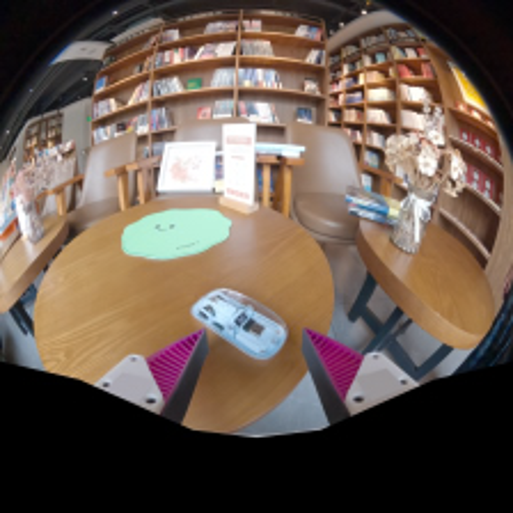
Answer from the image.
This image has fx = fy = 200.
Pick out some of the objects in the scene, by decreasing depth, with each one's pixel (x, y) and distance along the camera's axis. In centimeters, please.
- book: [365, 179]; 264.6 cm
- book: [372, 159]; 240.4 cm
- book: [202, 113]; 167.7 cm
- book: [305, 115]; 163.1 cm
- brown leather chair: [330, 163]; 101.6 cm
- brown leather chair: [99, 200]; 95.3 cm
- white framed picture: [184, 166]; 93.7 cm
- book: [356, 209]; 51.4 cm
- white sign stand: [239, 140]; 41.4 cm
- green mouse pad: [175, 232]; 39.4 cm
- glass vase: [415, 209]; 32.3 cm

